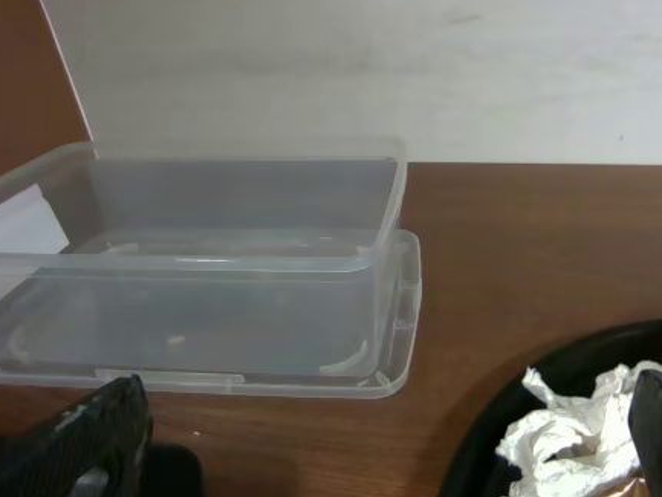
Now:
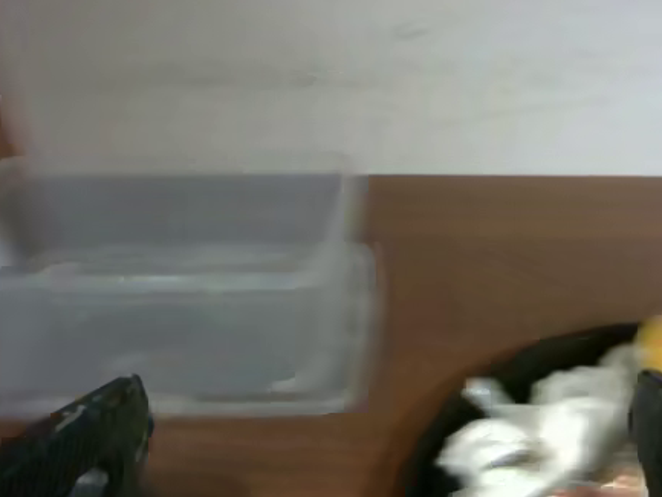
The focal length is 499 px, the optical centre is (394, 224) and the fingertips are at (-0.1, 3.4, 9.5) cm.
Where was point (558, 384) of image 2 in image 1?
[620, 378]
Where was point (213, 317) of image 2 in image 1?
[266, 301]
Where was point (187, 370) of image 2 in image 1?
[237, 351]
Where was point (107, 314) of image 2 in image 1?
[165, 294]
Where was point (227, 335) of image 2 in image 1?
[278, 318]
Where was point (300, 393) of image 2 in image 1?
[349, 378]
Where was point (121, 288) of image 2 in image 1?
[179, 270]
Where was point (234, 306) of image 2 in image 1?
[287, 290]
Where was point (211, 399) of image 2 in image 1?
[261, 380]
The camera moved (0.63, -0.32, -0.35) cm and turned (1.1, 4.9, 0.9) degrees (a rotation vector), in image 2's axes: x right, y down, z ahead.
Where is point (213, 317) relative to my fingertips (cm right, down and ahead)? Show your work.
Match in image 1: (266, 301)
Lens distortion: small
With the camera's turn undone = (266, 301) rotated by (-1.1, -4.9, -0.9) degrees = (220, 315)
Parallax in x = 220 − 213 = 7 px, too small to triangulate
Estimated depth ≈ 27.6 cm
Right of the camera = (x − centre x) × depth ÷ focal length = (213 − 394) × 27.6 ÷ 499 = -10.0 cm
Down from the camera = (y − centre y) × depth ÷ focal length = (317 − 224) × 27.6 ÷ 499 = 5.1 cm
From the fingertips = (right, down, depth) − fingertips = (-10.0, 5.1, 27.6) − (-0.1, 3.4, 9.5) = (-9.9, 1.7, 18.1) cm
If I closed now, would that point be between the fingertips? no
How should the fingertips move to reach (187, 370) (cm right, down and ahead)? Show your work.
Match in image 1: (237, 351)
Lens distortion: small
With the camera's turn undone = (237, 351) rotated by (-1.1, -4.9, -0.9) degrees = (190, 368)
Parallax in x = 190 − 187 = 3 px, too small to triangulate
Estimated depth ≈ 31.7 cm
Right of the camera ≈ -13.3 cm
Down from the camera ≈ 9.4 cm
From the fingertips = (right, down, depth) − fingertips = (-13.3, 9.4, 31.7) − (-0.1, 3.4, 9.5) = (-13.2, 6.0, 22.2) cm
If I closed now, would that point be between the fingertips? no
